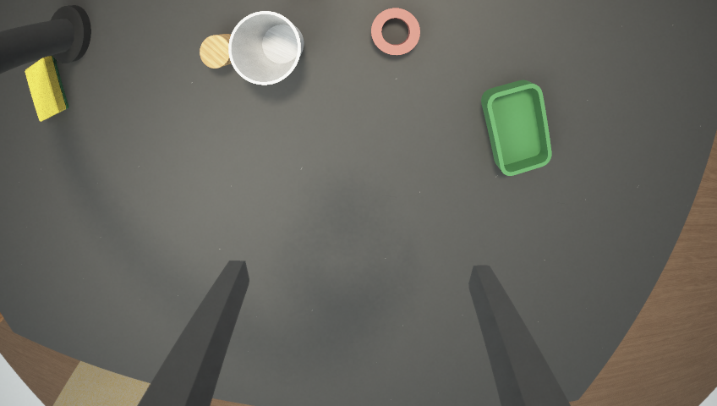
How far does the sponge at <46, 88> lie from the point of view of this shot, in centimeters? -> 38.7 cm
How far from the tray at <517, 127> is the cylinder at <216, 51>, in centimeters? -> 38.6 cm
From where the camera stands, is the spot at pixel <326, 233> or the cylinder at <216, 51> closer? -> The cylinder at <216, 51>
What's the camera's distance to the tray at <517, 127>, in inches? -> 16.7 in
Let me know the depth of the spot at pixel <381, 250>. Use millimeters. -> 529 mm
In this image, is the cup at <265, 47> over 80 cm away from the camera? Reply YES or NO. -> NO
